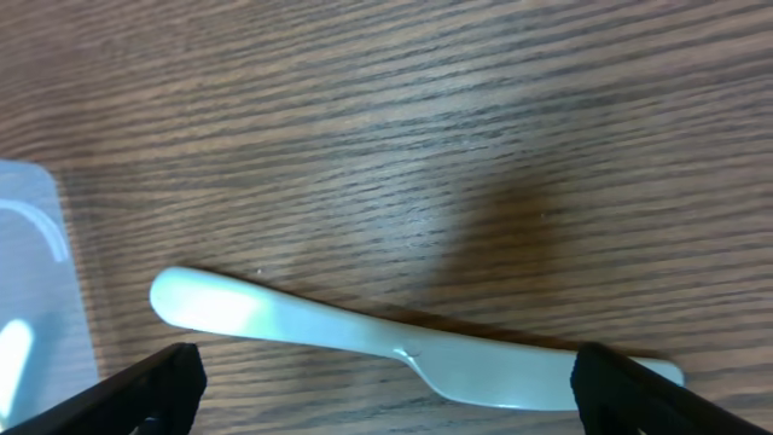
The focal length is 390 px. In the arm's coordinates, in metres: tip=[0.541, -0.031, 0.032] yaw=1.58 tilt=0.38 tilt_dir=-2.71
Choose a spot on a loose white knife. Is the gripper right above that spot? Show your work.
Loose white knife: at (364, 332)
Going straight down, the gripper lands at: (400, 311)
Offset right in the image ≈ -0.012 m
Offset up in the image ≈ -0.008 m
Image right, in the arm's axes = (cos(yaw), sin(yaw)) = (cos(1.58), sin(1.58)) = (-0.009, 1.000)
Image up, in the arm's axes = (-sin(yaw), cos(yaw)) = (-1.000, -0.009)
Move = offset right · image right + offset up · image up = -0.012 · (-0.009, 1.000) + (-0.008) · (-1.000, -0.009) = (0.008, -0.012) m
Goal = tip + move = (0.541, -0.031) + (0.008, -0.012) = (0.549, -0.043) m
Length of the move = √(0.008² + (-0.012)²) = 0.014 m
Lined up (within 0.02 m)? 0.014 < 0.02, so yes
